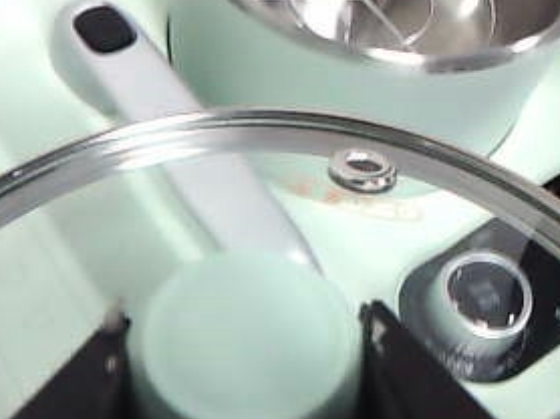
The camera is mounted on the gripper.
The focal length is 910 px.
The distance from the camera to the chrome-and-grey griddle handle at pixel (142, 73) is 28.7 centimeters.
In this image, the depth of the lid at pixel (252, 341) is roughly 11.1 centimeters.
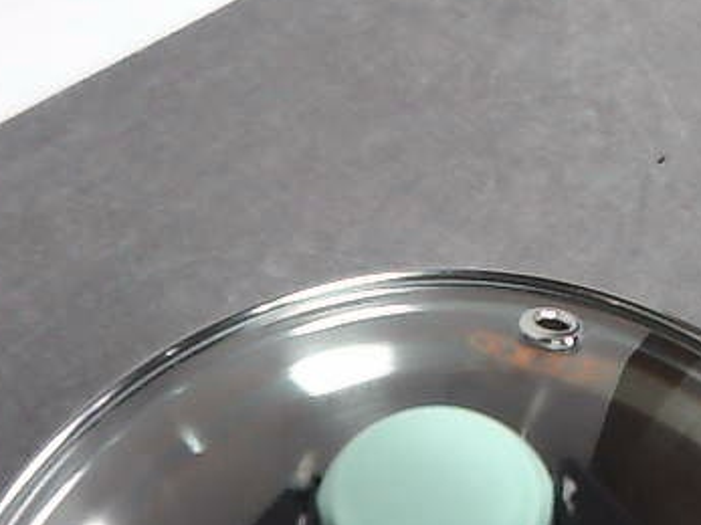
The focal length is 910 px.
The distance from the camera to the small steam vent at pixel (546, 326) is 18.5 centimeters.
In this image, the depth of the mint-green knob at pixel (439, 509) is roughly 10.8 centimeters.
